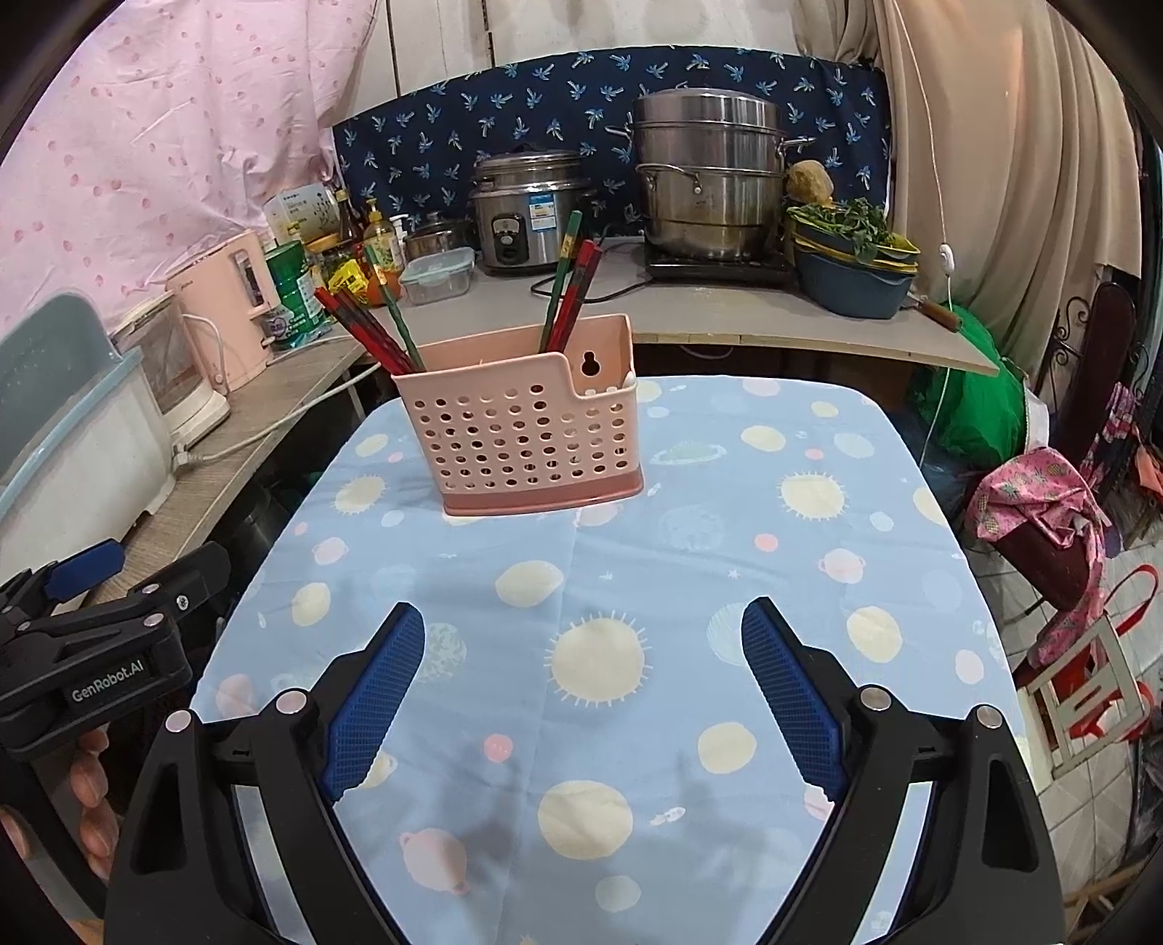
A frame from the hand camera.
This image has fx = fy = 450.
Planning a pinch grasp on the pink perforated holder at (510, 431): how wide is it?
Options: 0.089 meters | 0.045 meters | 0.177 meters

0.177 meters

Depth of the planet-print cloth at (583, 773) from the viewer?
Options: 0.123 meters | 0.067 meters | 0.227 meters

0.227 meters

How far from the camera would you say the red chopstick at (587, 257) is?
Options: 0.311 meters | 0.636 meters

0.311 meters

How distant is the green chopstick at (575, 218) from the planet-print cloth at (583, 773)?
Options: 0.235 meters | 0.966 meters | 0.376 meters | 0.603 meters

0.376 meters

